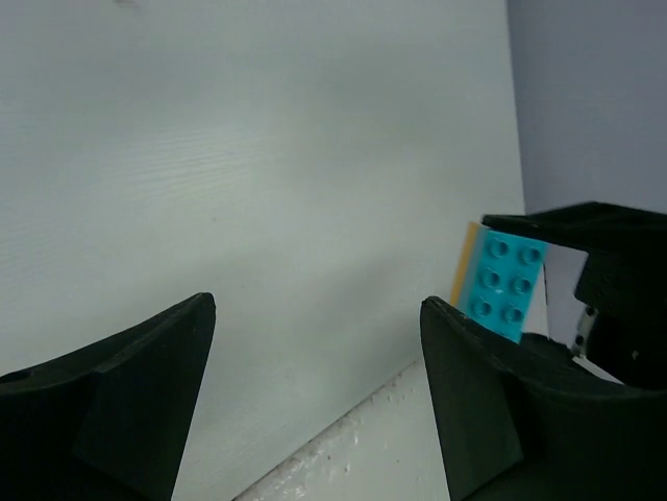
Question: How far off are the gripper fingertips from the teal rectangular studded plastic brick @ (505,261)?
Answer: Around 11.0 cm.

